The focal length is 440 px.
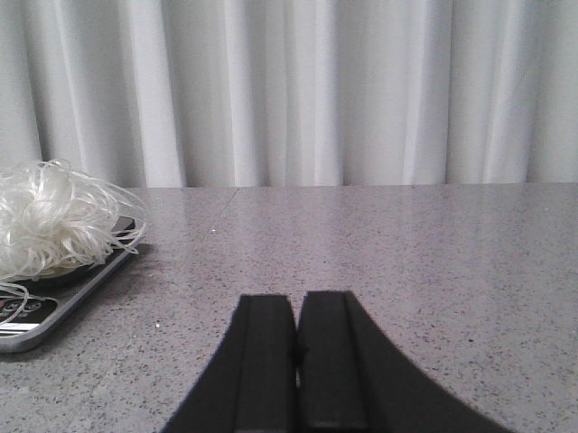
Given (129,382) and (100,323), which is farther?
(100,323)

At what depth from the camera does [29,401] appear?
26.3cm

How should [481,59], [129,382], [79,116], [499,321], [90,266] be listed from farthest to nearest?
1. [79,116]
2. [481,59]
3. [90,266]
4. [499,321]
5. [129,382]

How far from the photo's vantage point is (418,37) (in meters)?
0.643

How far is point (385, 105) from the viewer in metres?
0.692

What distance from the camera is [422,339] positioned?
312 millimetres

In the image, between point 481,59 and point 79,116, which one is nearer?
point 481,59

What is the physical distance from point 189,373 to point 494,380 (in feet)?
0.614

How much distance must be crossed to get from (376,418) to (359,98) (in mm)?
664

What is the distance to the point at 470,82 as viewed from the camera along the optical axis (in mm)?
673

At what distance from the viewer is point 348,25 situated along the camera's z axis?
65.6cm

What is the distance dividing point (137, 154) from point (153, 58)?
16.9 centimetres

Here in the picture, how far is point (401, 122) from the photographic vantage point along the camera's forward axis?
0.697m

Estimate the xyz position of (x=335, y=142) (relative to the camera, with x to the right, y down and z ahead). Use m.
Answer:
(0.078, -0.102, 0.704)

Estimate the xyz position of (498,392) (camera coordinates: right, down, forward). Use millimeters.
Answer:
(123, 108, 260)

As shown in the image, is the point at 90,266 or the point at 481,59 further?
the point at 481,59

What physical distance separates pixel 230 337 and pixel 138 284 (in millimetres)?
342

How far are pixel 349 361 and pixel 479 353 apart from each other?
0.252 meters

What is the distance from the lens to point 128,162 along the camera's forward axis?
771 millimetres

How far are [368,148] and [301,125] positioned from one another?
113 millimetres

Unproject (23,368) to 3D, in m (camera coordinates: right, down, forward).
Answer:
(-0.171, 0.106, 0.293)

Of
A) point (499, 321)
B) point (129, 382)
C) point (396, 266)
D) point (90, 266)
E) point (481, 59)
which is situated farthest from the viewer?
point (481, 59)

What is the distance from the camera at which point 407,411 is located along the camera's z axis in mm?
64
